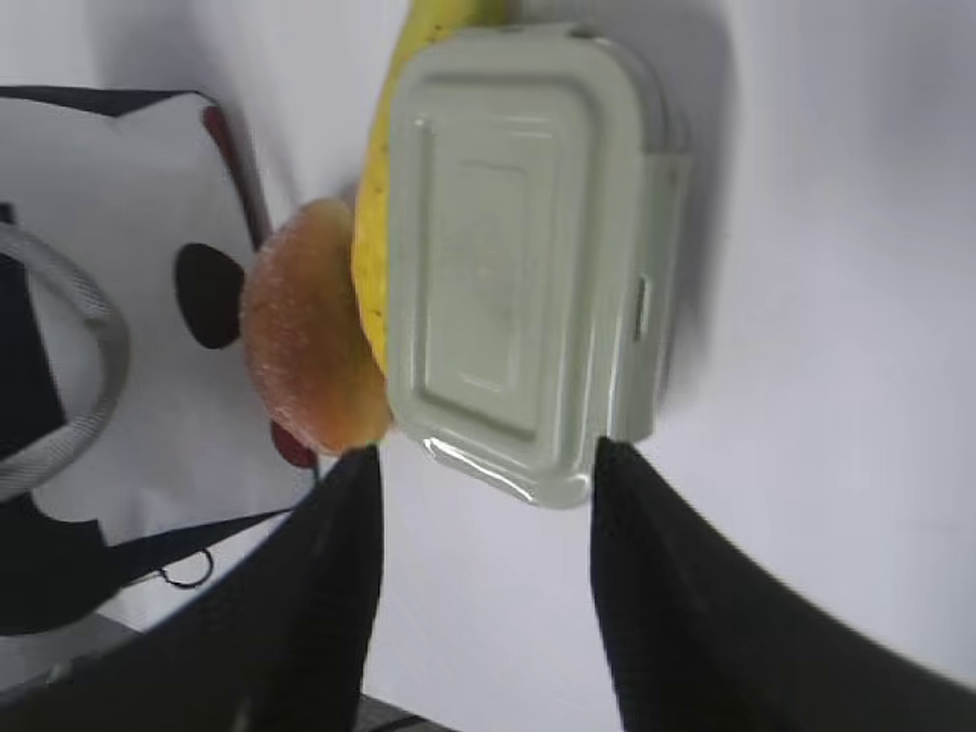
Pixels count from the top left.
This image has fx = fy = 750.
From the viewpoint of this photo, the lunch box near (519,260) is 23.1 cm away.
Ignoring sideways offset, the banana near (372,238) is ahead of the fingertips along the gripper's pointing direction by 19.7 cm.
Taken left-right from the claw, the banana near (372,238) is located 4.2 cm left.
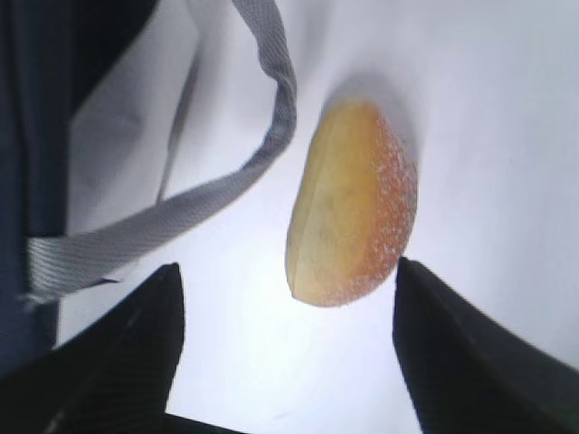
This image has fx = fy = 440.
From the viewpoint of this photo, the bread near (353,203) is 21.4 cm away.
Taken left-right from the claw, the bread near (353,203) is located 3.4 cm right.
